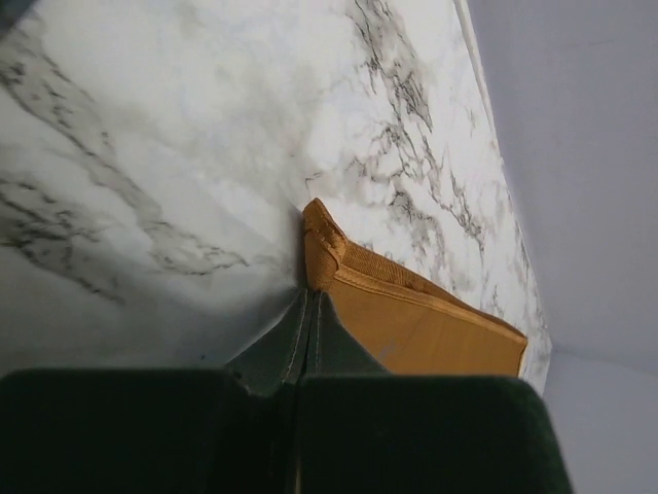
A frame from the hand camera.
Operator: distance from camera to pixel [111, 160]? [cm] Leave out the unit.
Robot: 9.5
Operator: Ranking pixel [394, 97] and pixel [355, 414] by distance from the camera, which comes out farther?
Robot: pixel [394, 97]
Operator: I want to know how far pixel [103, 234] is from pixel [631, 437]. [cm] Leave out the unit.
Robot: 85.3
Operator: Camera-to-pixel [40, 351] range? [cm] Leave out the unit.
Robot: 8.8
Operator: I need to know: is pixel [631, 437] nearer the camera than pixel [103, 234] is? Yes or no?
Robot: no
